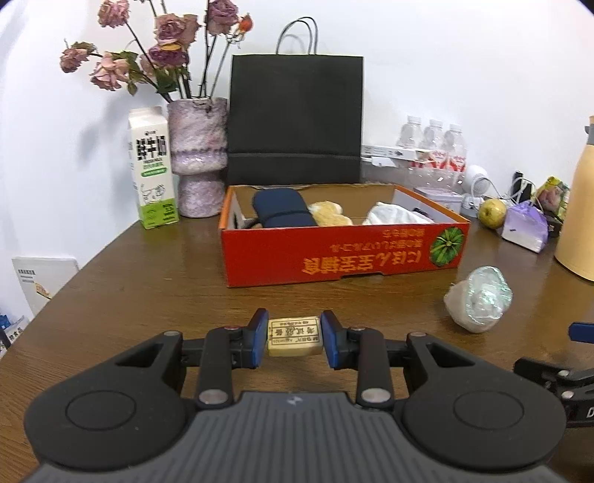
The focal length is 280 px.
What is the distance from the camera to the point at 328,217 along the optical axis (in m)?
0.381

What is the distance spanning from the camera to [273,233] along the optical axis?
11.22 inches

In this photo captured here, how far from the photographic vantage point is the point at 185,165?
1.575 ft

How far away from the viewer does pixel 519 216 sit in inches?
16.84

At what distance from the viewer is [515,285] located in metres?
0.307

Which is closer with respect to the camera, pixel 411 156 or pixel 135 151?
pixel 135 151

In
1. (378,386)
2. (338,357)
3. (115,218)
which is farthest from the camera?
(115,218)

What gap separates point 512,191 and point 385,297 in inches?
27.61

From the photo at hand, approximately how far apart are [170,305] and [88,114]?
636 mm

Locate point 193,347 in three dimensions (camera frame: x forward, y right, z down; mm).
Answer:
(94, -38, 37)

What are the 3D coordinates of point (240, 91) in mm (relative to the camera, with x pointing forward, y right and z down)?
(452, -104, -291)

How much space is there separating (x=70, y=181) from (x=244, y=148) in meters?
0.561

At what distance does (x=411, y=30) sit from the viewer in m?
0.479

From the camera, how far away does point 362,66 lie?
42.5 cm

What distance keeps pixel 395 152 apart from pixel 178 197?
0.455 meters

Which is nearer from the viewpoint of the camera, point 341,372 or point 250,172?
point 341,372

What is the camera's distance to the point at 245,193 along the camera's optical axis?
1.604ft

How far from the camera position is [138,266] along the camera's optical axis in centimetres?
35.1

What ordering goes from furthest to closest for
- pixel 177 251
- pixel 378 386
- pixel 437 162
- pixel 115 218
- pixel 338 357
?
1. pixel 115 218
2. pixel 437 162
3. pixel 177 251
4. pixel 338 357
5. pixel 378 386

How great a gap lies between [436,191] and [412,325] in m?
0.406

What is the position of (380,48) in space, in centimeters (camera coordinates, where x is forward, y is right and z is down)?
(50.6, 20.1, -47.0)

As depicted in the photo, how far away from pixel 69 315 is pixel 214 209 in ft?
1.182

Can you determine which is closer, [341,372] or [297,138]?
[341,372]
